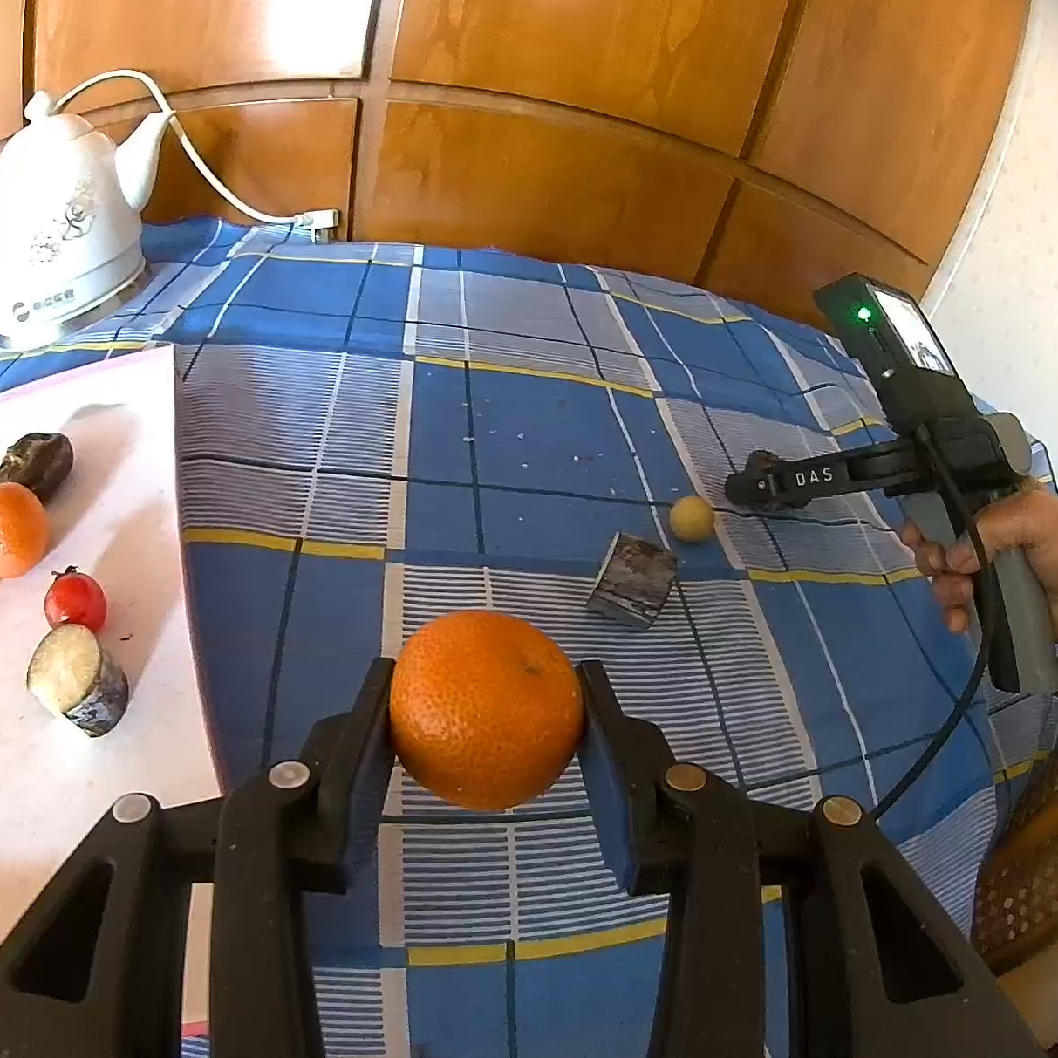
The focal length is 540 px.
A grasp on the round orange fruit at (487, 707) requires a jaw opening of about 3.7 cm.
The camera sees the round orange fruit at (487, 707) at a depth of 9.1 cm.
